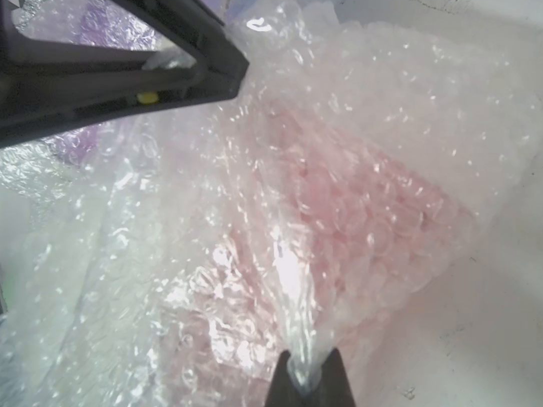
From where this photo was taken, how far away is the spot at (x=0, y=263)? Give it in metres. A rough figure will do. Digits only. 0.39
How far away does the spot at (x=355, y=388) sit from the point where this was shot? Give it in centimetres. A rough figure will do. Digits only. 16
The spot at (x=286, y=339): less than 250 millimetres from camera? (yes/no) Yes
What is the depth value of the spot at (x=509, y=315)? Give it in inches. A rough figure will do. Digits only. 5
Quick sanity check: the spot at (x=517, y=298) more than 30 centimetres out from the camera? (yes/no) No
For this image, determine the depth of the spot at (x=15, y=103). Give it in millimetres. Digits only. 77
